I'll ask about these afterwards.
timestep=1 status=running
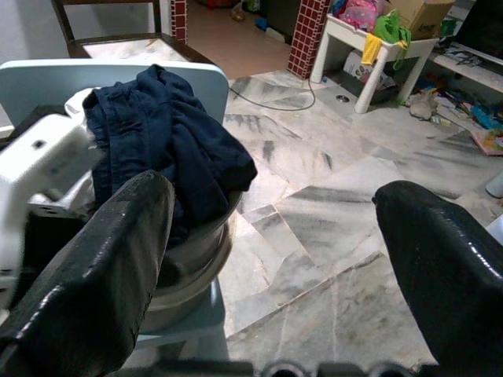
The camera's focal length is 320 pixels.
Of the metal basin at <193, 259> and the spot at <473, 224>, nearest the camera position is the spot at <473, 224>.
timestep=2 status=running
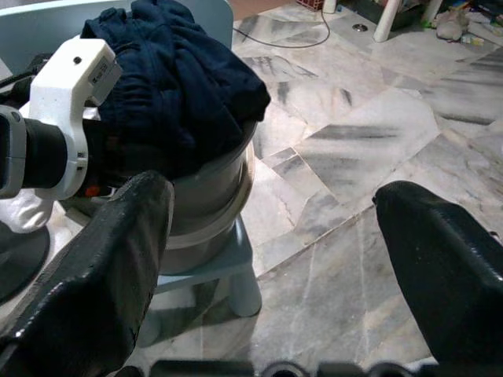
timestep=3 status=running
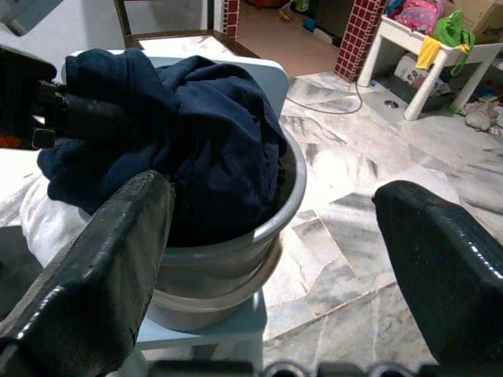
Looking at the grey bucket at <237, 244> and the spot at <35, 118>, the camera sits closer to the spot at <35, 118>.
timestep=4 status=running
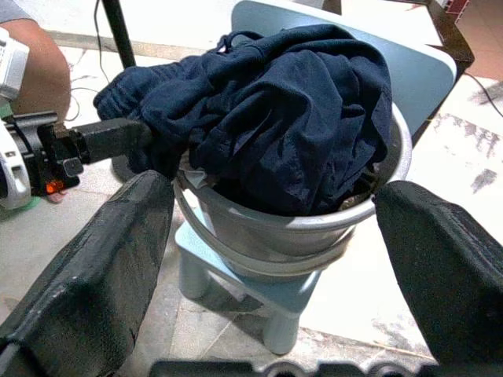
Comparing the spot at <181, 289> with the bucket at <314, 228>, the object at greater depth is the spot at <181, 289>.
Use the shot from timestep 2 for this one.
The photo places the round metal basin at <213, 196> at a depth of 17.8 inches.
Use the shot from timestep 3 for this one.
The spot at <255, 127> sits 13.9 inches from the camera.
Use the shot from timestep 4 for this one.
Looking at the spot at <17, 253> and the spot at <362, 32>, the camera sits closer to the spot at <362, 32>.
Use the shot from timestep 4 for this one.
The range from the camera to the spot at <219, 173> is 13.0 inches.
